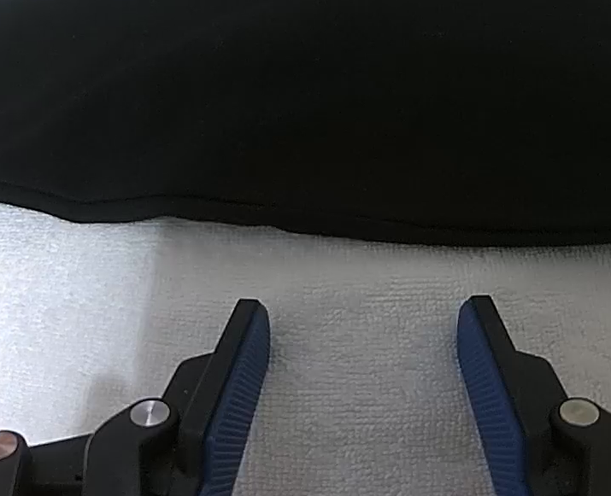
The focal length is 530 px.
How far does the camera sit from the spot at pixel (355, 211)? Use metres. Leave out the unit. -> 0.142
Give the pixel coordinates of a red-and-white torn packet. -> Not in frame
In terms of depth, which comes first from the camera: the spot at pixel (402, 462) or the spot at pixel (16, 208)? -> spot at pixel (402, 462)
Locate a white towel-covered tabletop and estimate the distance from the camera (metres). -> (352, 487), 0.109 m
